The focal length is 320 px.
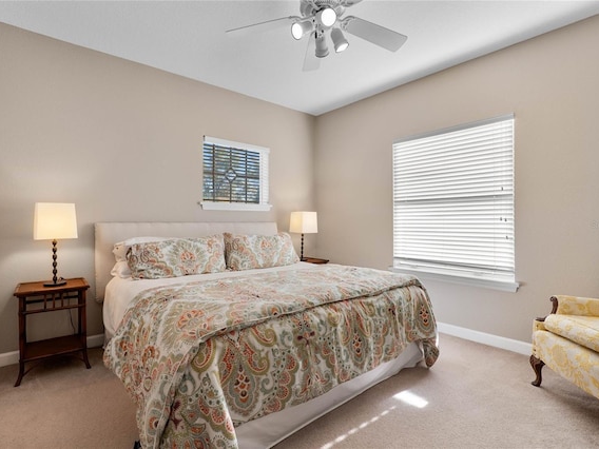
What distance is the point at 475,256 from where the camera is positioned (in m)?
3.30

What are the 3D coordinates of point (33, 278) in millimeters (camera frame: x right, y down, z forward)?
(-2325, 474, 2743)

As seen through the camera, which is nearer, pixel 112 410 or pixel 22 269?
pixel 112 410

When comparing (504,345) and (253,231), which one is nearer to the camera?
(504,345)

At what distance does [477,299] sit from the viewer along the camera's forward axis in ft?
10.8

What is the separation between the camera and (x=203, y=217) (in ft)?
12.5

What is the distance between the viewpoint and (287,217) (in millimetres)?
4661

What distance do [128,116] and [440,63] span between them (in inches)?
128

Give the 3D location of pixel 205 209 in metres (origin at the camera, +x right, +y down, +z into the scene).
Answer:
(-1.13, -0.18, 3.80)

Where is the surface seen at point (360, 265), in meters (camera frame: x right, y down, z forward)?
(0.82, 0.55, 4.37)

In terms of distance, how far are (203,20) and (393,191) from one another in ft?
8.91

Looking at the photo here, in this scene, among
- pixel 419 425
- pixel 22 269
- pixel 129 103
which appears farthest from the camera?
pixel 129 103

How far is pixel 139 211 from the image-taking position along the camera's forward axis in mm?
3317

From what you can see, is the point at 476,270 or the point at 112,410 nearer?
the point at 112,410

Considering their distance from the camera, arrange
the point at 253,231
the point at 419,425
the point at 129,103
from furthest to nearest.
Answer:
1. the point at 253,231
2. the point at 129,103
3. the point at 419,425

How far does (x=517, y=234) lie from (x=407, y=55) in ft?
6.56

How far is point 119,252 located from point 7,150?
4.03 ft

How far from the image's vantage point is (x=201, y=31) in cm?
274

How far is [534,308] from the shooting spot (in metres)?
2.93

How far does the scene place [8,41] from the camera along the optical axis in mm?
2653

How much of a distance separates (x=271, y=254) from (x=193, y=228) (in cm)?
95

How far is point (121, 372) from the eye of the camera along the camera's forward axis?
1800mm

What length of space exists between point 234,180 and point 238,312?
2748 mm
